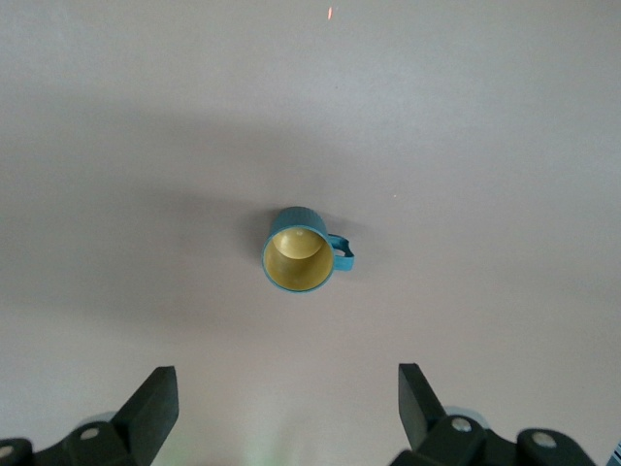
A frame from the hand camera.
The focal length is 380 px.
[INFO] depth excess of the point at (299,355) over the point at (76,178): 0.086 m.
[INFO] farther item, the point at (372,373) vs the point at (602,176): The point at (372,373).
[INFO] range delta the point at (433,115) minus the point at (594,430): -0.154 m.
